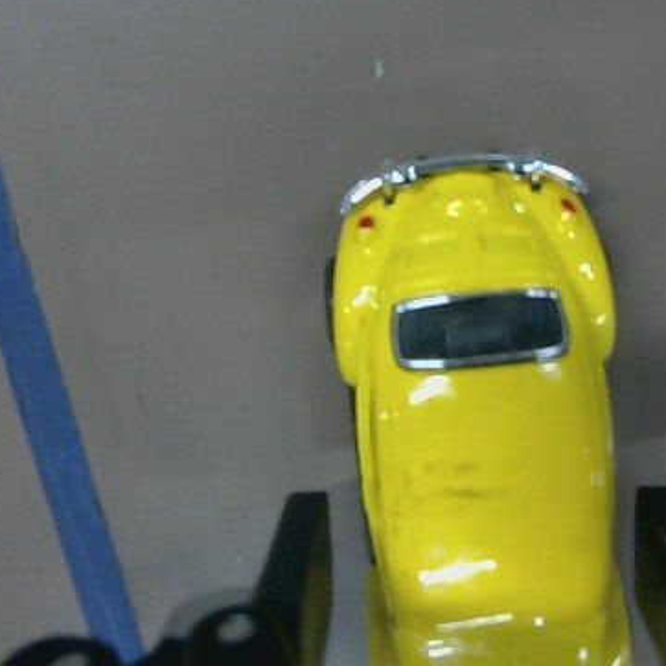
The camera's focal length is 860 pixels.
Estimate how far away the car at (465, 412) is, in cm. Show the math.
Real size ≈ 4.0 cm
Opposite edges: (355, 417), (609, 406)
Size in pixels = √((609 - 355)² + (417 - 406)²) = 254 px
Distance from the camera = focal length × real size / size in pixels = 860 × 4.0 / 254 = 13.5 cm
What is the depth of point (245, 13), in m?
0.153
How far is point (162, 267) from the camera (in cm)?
16.2
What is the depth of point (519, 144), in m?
0.158
